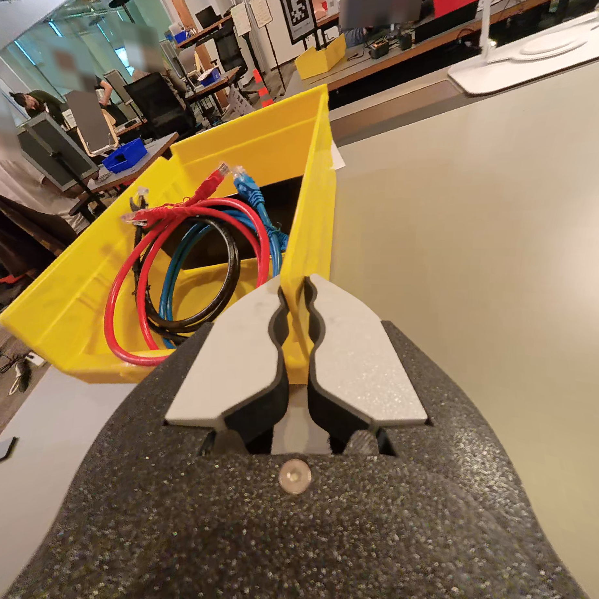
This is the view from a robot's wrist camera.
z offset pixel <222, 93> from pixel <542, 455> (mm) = 4350
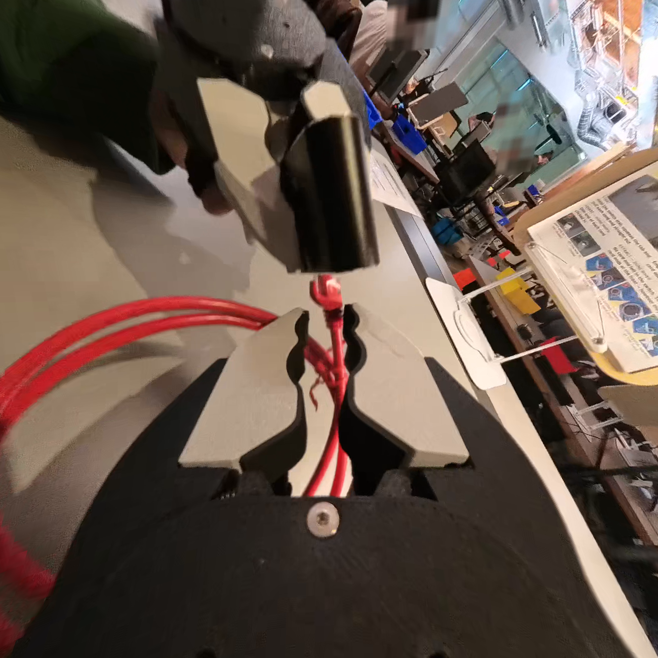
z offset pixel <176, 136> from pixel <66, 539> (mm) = 52
